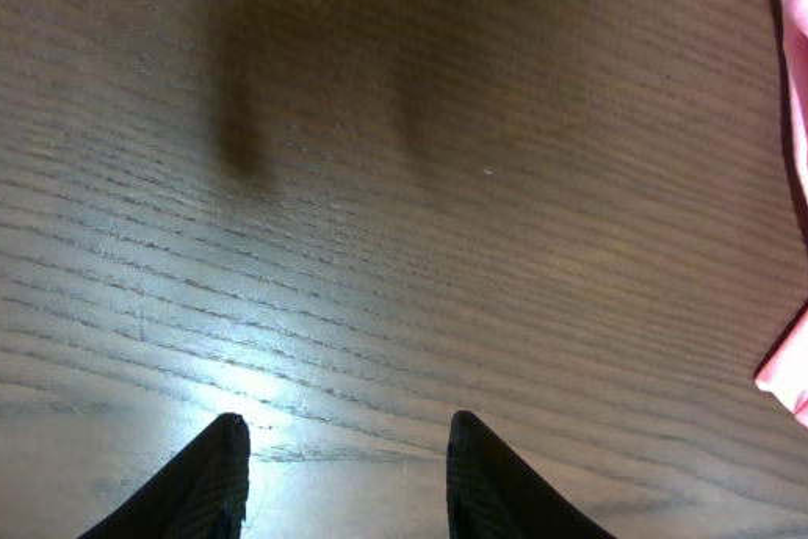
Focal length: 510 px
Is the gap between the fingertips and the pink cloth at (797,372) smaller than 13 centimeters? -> no
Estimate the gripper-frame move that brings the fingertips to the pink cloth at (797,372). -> 17.1 centimeters right, 4.8 centimeters down, 7.8 centimeters forward
